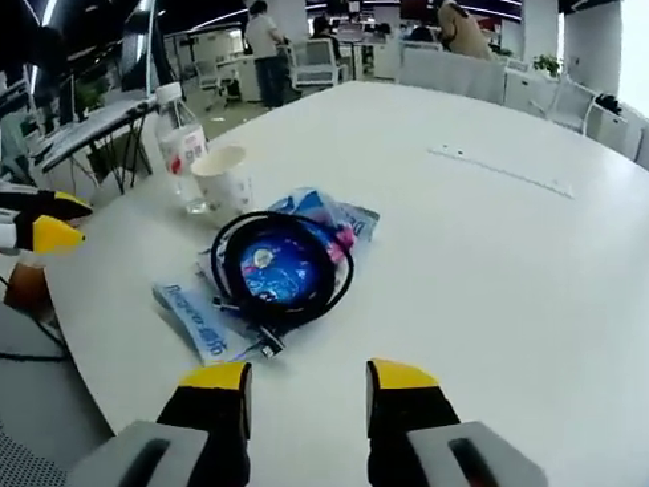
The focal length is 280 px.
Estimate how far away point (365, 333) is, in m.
0.210
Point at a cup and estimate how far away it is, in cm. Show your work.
Pixel: (224, 182)
Edges: (202, 193), (247, 175)
Size in pixels = sqrt((247 - 202)^2 + (193 - 175)^2) = 48 px
Actual size ≈ 5.2 cm
Depth = focal length * actual size / size in pixels = 280 * 5.2 / 48 = 30.3 cm
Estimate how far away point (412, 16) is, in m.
2.288
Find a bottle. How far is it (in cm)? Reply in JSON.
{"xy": [179, 136], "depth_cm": 29.4}
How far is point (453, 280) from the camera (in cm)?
23.6
